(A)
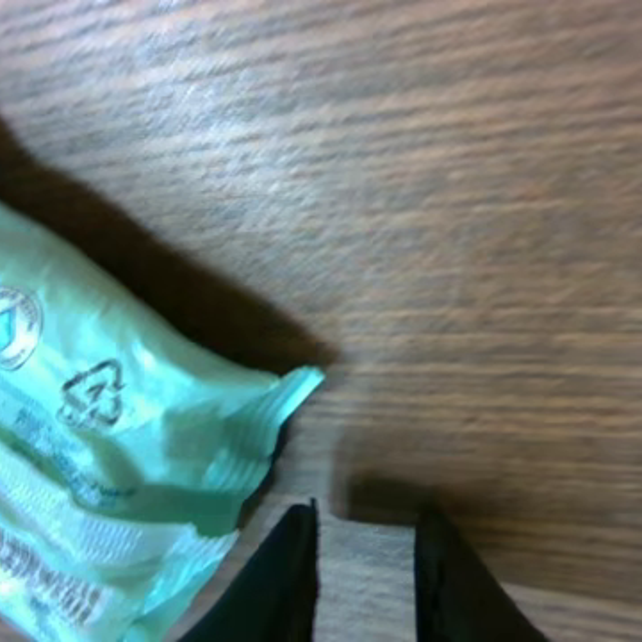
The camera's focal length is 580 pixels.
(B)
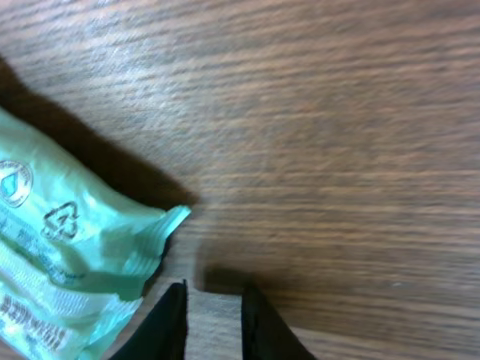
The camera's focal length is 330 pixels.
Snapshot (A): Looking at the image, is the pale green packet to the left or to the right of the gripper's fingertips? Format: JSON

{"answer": "left"}

